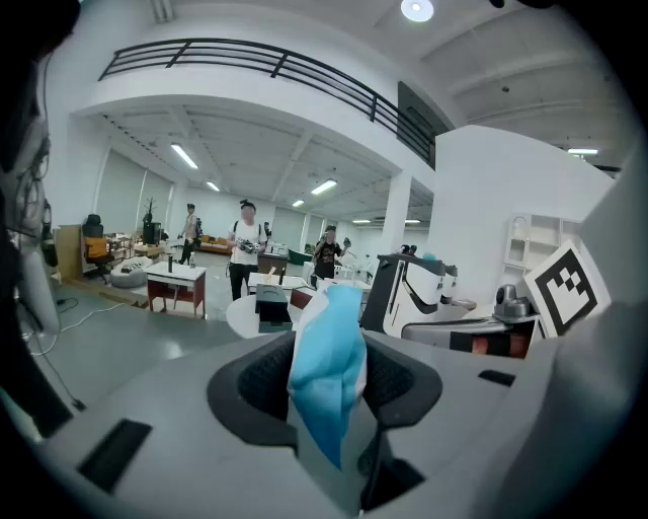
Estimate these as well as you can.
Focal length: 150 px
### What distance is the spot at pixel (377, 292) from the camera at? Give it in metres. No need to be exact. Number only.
1.74

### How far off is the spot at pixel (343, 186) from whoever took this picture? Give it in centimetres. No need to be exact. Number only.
404

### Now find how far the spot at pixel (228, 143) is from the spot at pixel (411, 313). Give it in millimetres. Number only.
4081

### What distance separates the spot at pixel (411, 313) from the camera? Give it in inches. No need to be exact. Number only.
54

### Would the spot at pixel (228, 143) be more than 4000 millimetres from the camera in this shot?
No

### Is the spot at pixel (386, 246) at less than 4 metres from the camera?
Yes

